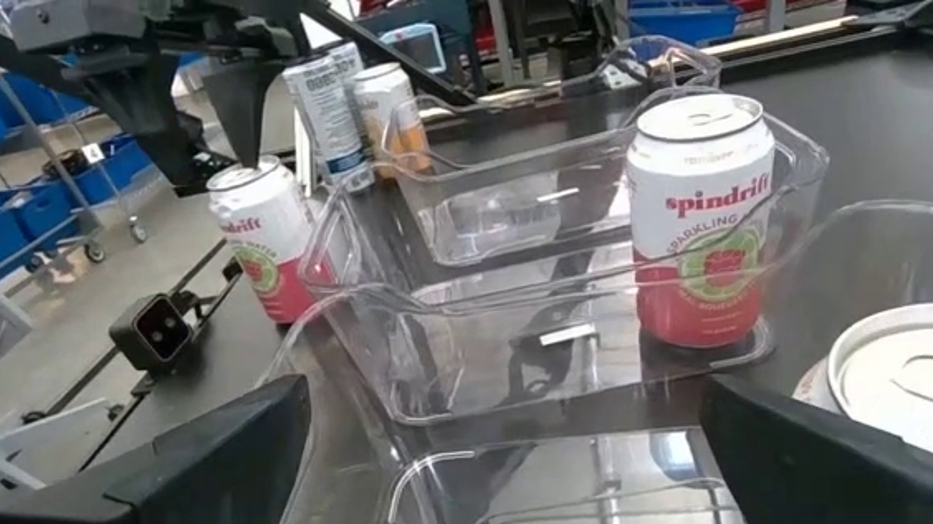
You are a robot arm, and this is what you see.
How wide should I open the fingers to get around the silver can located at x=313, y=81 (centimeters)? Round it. 5
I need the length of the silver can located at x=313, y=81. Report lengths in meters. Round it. 0.14
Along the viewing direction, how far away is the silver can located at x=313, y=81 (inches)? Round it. 22
